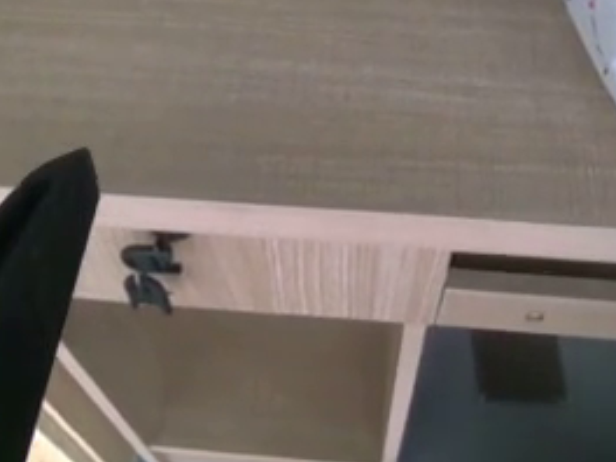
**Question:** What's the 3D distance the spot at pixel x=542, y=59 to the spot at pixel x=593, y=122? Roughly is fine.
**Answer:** Looks like 0.05 m.

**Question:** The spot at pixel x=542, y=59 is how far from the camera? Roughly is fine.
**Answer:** Roughly 0.40 m.

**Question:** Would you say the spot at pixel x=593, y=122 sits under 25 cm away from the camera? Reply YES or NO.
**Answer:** NO

